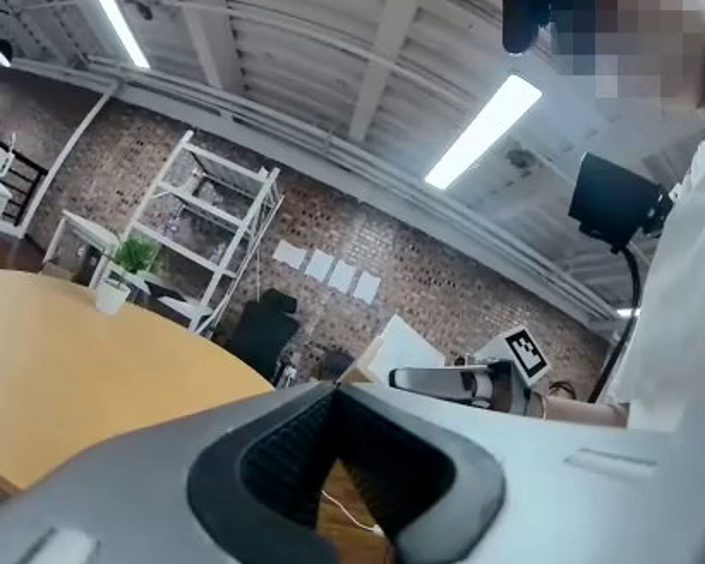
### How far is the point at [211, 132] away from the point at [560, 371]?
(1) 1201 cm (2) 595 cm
2

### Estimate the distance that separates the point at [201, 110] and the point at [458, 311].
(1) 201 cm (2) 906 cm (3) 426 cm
3

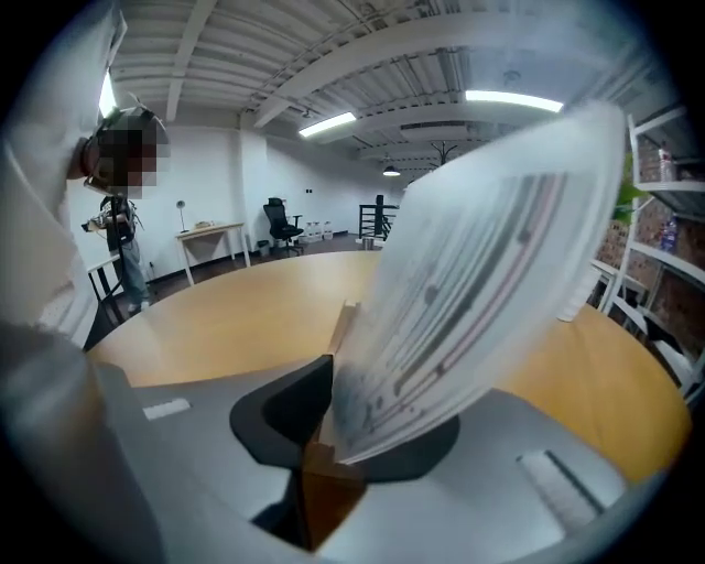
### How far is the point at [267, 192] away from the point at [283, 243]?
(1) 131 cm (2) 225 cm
1

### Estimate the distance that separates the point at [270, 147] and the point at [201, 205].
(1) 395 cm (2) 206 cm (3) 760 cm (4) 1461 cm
2

